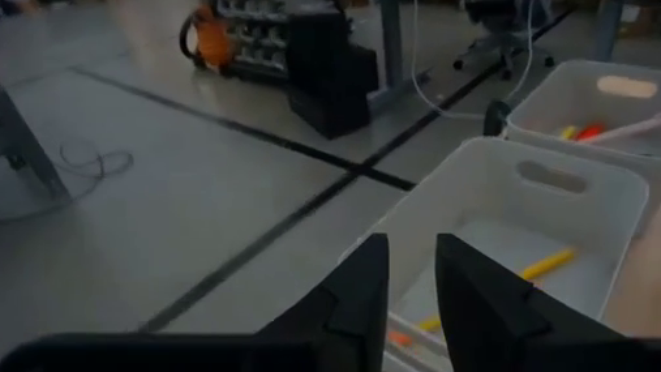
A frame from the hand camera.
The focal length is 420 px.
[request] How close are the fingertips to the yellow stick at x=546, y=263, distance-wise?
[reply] Around 25.2 centimetres, I'd say.
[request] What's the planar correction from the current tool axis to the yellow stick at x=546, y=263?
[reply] You'd move 11.8 centimetres right and 11.4 centimetres down.
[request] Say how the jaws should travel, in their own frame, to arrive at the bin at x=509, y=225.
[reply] Shift 10.3 centimetres right, 10.7 centimetres down and 24.3 centimetres forward.
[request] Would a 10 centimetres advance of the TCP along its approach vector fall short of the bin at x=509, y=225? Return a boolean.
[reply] True
